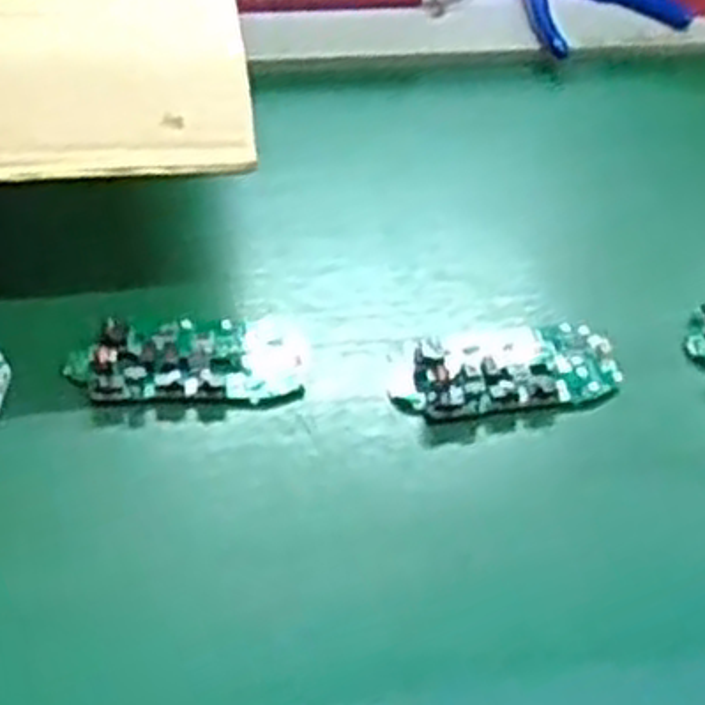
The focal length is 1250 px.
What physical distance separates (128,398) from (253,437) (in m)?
0.054

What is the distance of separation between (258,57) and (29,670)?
46.6cm

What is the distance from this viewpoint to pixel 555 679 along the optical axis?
43.1cm

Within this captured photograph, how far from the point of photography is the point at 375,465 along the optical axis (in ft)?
1.663

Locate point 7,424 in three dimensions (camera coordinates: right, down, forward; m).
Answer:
(-0.138, 0.029, 0.502)

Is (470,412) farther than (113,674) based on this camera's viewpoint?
Yes

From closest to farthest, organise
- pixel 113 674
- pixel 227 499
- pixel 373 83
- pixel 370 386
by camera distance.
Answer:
pixel 113 674, pixel 227 499, pixel 370 386, pixel 373 83

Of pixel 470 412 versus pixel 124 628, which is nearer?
pixel 124 628

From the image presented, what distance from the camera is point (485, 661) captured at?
0.431 metres

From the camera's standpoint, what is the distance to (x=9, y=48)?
1.766 ft

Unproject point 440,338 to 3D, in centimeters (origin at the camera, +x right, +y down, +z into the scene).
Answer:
(3.9, -0.6, 54.7)

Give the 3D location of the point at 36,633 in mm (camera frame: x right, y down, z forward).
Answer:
(-111, 99, 438)

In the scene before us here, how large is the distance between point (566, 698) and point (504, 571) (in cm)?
5.7

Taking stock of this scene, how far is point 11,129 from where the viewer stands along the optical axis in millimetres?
520

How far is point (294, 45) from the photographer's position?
77.6cm

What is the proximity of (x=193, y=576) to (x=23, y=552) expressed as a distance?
0.064 m

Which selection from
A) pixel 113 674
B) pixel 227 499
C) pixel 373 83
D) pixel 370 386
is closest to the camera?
pixel 113 674

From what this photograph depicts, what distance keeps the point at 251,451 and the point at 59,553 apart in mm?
86

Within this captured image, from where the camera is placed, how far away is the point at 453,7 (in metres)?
0.740

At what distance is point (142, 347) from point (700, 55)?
0.404 meters

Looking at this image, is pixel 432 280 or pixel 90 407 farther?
pixel 432 280

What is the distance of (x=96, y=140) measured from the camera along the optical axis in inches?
20.53

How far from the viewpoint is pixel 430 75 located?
0.762m
